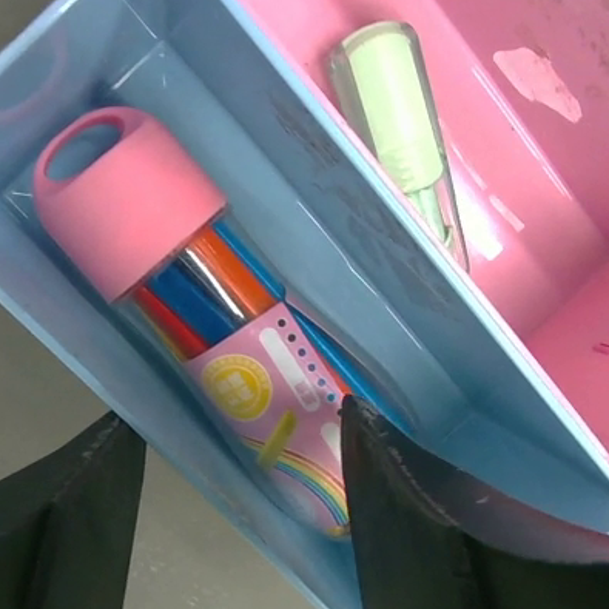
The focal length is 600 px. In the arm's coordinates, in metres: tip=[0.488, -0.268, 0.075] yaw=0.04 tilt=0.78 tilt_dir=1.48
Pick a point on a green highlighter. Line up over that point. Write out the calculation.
Green highlighter: at (380, 80)
Where the gripper would land: (237, 407)
Error right in the image ≈ 0.046 m
Error up in the image ≈ 0.089 m
Image right, in the arm's axes = (cos(yaw), sin(yaw)) = (cos(0.04), sin(0.04)) = (0.999, 0.040)
Image up, in the arm's axes = (-sin(yaw), cos(yaw)) = (-0.040, 0.999)
Move = error right · image right + error up · image up = 0.046 · (0.999, 0.040) + 0.089 · (-0.040, 0.999) = (0.042, 0.091) m
Target = tip + move = (0.488, -0.268) + (0.042, 0.091) = (0.530, -0.177) m
Distance to move = √(0.042² + 0.091²) = 0.100 m
Lined up already (within 0.02 m)? 0.100 ≥ 0.02, so no
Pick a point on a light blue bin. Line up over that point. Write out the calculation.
Light blue bin: at (151, 37)
Where the gripper would land: (237, 407)
Error right in the image ≈ -0.020 m
Error up in the image ≈ 0.100 m
Image right, in the arm's axes = (cos(yaw), sin(yaw)) = (cos(0.04), sin(0.04)) = (0.999, 0.040)
Image up, in the arm's axes = (-sin(yaw), cos(yaw)) = (-0.040, 0.999)
Move = error right · image right + error up · image up = -0.020 · (0.999, 0.040) + 0.100 · (-0.040, 0.999) = (-0.024, 0.099) m
Target = tip + move = (0.488, -0.268) + (-0.024, 0.099) = (0.464, -0.169) m
Distance to move = √((-0.024)² + 0.099²) = 0.102 m
Lined up already (within 0.02 m)? 0.102 ≥ 0.02, so no
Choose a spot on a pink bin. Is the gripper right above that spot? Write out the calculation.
Pink bin: at (575, 76)
Where the gripper would land: (237, 407)
Error right in the image ≈ 0.095 m
Error up in the image ≈ 0.086 m
Image right, in the arm's axes = (cos(yaw), sin(yaw)) = (cos(0.04), sin(0.04)) = (0.999, 0.040)
Image up, in the arm's axes = (-sin(yaw), cos(yaw)) = (-0.040, 0.999)
Move = error right · image right + error up · image up = 0.095 · (0.999, 0.040) + 0.086 · (-0.040, 0.999) = (0.091, 0.090) m
Target = tip + move = (0.488, -0.268) + (0.091, 0.090) = (0.579, -0.178) m
Distance to move = √(0.091² + 0.090²) = 0.128 m
Lined up (within 0.02 m)? 0.128 ≥ 0.02, so no
